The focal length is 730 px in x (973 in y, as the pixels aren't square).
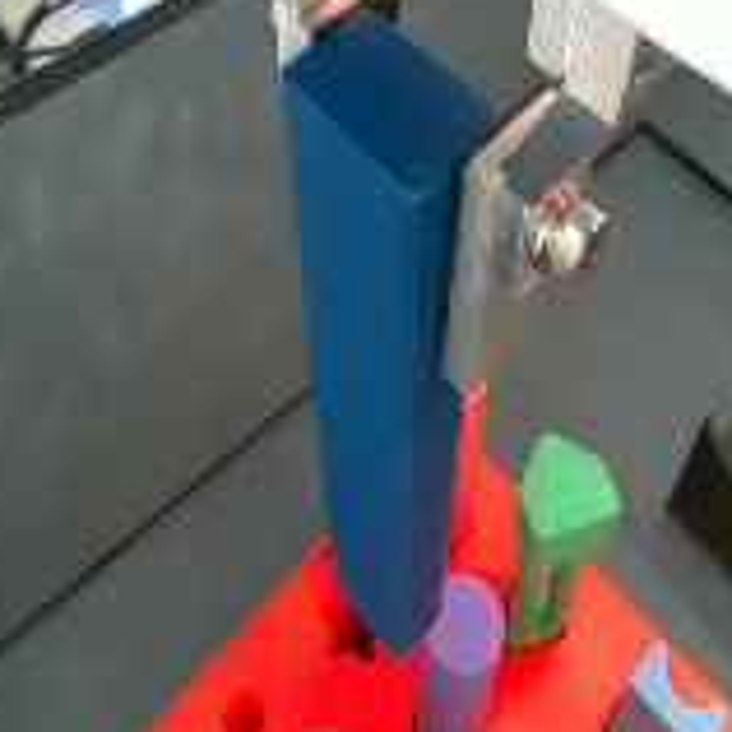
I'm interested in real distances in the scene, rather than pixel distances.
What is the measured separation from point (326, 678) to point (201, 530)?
0.142 metres

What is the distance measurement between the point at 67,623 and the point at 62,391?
4.37 inches

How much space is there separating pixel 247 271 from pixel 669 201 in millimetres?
366

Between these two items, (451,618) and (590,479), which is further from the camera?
(590,479)

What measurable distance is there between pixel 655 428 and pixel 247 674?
0.312m

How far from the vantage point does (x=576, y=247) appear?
0.112 meters

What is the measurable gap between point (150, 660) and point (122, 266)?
0.188 m

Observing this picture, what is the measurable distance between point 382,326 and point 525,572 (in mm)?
227

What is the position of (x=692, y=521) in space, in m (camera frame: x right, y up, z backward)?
(0.212, -0.076, -0.467)

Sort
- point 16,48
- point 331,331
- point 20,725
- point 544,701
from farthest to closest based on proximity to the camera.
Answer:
point 16,48, point 20,725, point 544,701, point 331,331

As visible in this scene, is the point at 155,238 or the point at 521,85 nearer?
the point at 155,238

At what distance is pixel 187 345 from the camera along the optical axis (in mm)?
490

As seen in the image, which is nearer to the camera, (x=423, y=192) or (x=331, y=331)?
(x=423, y=192)

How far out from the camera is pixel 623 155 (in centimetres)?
65.6

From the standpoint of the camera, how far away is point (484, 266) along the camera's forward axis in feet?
0.396

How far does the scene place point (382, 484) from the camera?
0.177 meters

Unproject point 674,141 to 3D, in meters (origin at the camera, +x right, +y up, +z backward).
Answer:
(0.272, 0.148, -0.648)

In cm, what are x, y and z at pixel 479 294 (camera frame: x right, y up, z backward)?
(1.9, 0.9, -12.5)

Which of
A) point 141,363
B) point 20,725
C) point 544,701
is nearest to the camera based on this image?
point 544,701

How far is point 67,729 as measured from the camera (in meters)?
0.421

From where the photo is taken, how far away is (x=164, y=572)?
470 millimetres

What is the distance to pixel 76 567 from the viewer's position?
0.462 m

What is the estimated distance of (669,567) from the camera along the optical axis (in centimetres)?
46.1
